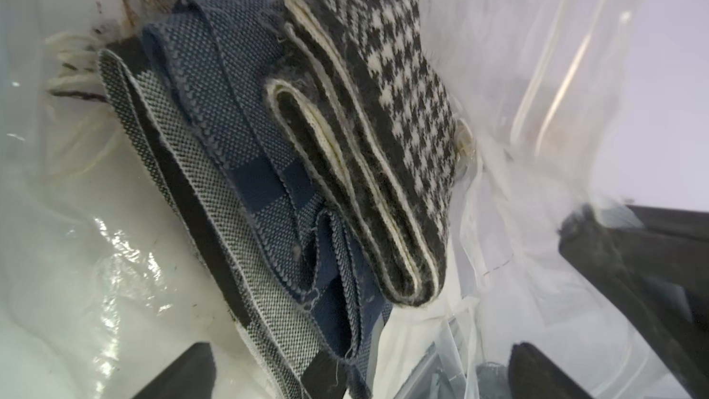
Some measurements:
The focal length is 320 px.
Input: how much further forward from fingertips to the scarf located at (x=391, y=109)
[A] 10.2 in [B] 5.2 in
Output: [B]
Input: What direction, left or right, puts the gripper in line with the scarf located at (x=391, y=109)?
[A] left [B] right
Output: [B]
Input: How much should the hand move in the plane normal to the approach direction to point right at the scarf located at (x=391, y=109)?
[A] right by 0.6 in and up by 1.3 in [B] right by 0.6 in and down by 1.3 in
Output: [A]
